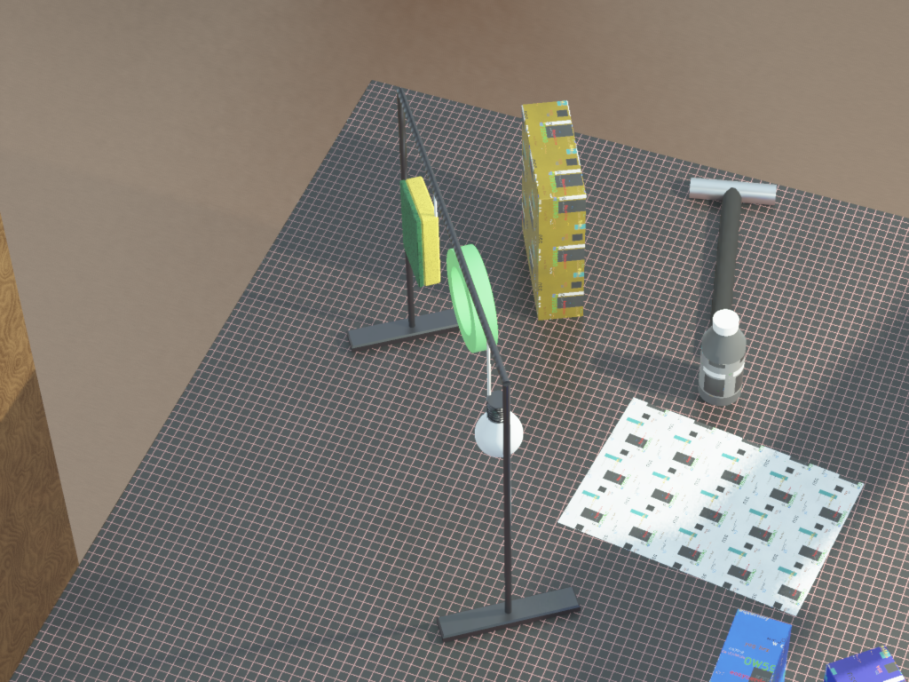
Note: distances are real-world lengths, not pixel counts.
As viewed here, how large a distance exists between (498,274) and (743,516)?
478 millimetres

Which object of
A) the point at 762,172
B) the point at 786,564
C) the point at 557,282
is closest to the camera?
the point at 786,564

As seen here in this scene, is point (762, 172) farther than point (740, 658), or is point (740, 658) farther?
point (762, 172)

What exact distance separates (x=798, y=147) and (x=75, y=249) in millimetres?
1253

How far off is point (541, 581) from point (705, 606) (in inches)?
7.38

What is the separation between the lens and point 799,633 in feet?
9.294

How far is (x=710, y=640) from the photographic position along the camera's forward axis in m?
2.829

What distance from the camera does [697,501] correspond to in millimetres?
2958

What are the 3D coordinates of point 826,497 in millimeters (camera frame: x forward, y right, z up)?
(2957, 435, -183)

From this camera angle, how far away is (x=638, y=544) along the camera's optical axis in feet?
9.574

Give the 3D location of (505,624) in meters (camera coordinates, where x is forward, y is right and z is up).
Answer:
(2.838, 0.057, -0.318)

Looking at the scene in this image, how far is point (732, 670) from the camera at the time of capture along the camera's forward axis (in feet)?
8.465

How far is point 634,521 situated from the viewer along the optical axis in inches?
115.75

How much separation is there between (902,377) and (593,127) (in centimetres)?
145.5

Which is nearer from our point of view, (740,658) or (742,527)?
(740,658)

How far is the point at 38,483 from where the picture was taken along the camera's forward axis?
3430mm

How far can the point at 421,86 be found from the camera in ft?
14.809
